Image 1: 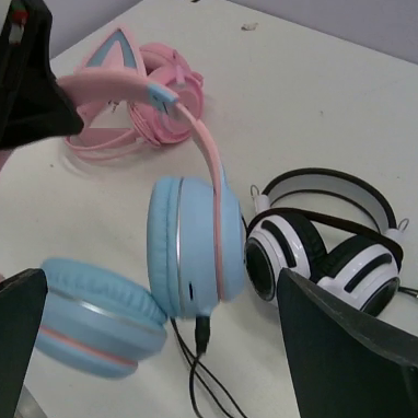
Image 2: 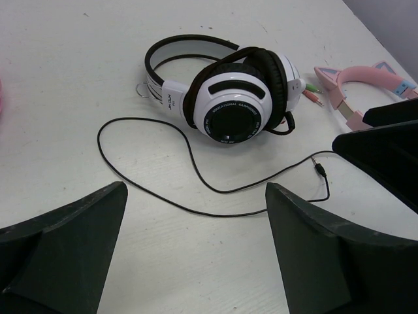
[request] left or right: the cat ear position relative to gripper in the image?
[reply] Right
